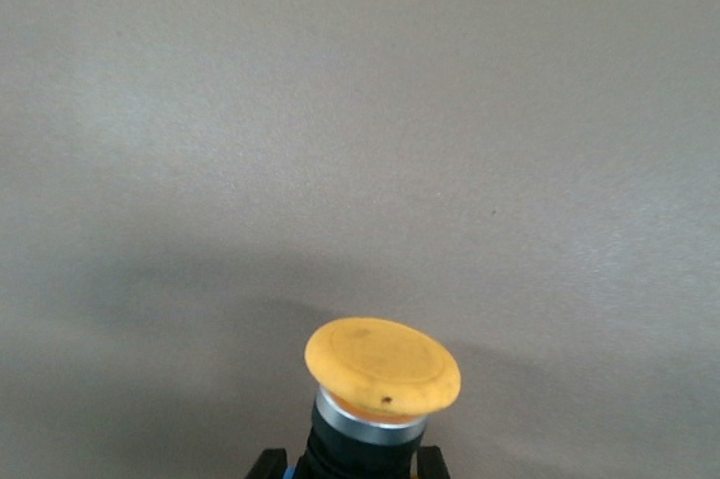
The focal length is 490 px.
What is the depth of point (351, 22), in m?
0.19
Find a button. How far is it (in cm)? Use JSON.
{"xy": [377, 404], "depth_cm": 11.3}
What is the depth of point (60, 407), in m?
0.21
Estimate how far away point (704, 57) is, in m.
0.18
